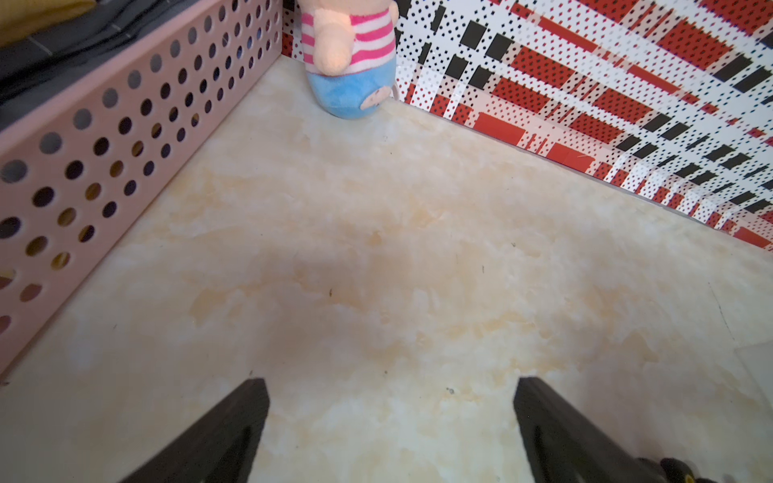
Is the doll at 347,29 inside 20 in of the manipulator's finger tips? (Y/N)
Y
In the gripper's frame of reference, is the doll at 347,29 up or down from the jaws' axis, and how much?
up by 4.9 in
